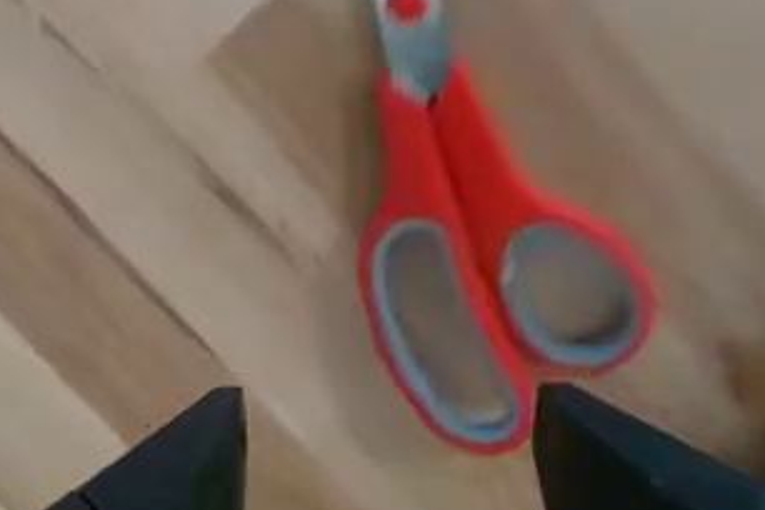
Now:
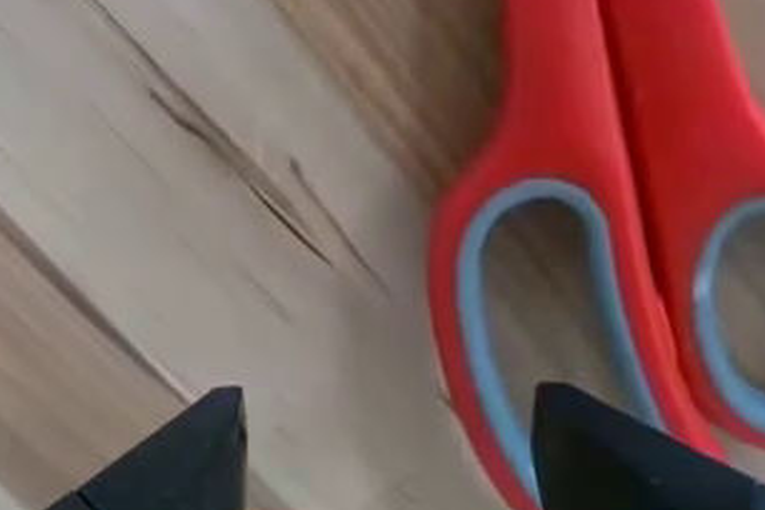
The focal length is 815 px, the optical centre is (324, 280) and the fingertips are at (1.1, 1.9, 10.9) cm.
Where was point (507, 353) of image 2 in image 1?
[405, 322]
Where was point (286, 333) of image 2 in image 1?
[284, 320]
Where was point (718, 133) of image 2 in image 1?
[501, 189]
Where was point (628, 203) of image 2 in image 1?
[460, 230]
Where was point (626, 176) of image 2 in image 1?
[457, 216]
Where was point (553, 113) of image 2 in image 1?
[413, 183]
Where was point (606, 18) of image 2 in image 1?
[436, 134]
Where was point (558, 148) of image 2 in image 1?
[419, 202]
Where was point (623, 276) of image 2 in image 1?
[463, 271]
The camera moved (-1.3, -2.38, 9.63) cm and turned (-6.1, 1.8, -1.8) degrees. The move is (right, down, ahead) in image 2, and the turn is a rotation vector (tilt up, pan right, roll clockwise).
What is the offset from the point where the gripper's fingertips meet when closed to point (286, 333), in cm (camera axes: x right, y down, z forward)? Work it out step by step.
In image 1: (284, 320)
Lens distortion: small
Corrected for the turn = (284, 320) rotated by (6.1, -1.8, 1.8) degrees = (258, 231)
Disparity in y = 231 - 333 = -102 px
Pixels from centre = 231 - 280 = -49 px
Depth = (focal length · move down - pixels from centre · move ahead) / disparity = (815 · (-2.38) - (-49) · 9.63) / (-102) = (-1939.7 - (-471.87)) / (-102) = -1467.83 / (-102) = 14.4 cm
Right of the camera = (x - centre x) · depth / focal length = (286 - 324) · 14.4 / 815 = -0.7 cm
Down from the camera = (y - centre y) · depth / focal length = (333 - 280) · 14.4 / 815 = 0.9 cm
From the fingertips = (right, down, depth) - fingertips = (-0.7, 0.9, 14.4) - (1.1, 1.9, 10.9) = (-1.8, -1.0, 3.5) cm
Would the fingertips close on that exact spot? no
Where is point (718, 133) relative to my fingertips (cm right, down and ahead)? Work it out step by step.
In image 1: (501, 189)
Lens distortion: small
Corrected for the turn = (501, 189) rotated by (6.1, -1.8, 1.8) degrees = (481, 106)
Disparity in x = 481 - 718 = -237 px
Pixels from centre = 481 - 324 = 157 px
Depth = (focal length · move right - pixels from centre · move ahead) / disparity = (815 · (-1.3) - 157 · 9.63) / (-237) = (-1059.5 - 1511.91) / (-237) = -2571.41 / (-237) = 10.8 cm
Right of the camera = (x - centre x) · depth / focal length = (718 - 324) · 10.8 / 815 = 5.2 cm
Down from the camera = (y - centre y) · depth / focal length = (133 - 280) · 10.8 / 815 = -1.9 cm
From the fingertips = (right, down, depth) - fingertips = (5.2, -1.9, 10.8) - (1.1, 1.9, 10.9) = (4.1, -3.8, -0.1) cm
Would the fingertips close on that exact spot? no
